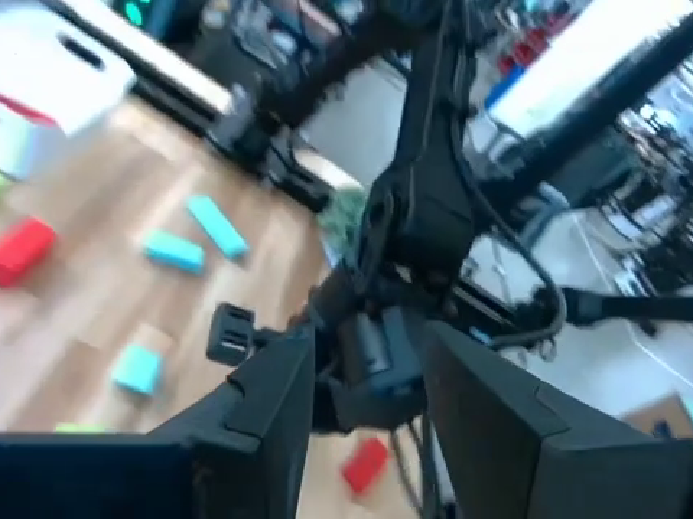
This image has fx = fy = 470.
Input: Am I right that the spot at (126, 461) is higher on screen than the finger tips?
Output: No.
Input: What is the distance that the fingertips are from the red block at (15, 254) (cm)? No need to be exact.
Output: 40 centimeters.
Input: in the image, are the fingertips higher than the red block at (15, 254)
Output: No.
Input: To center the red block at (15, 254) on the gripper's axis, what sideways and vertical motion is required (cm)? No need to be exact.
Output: Left: 28 centimeters, then down: 7 centimeters.
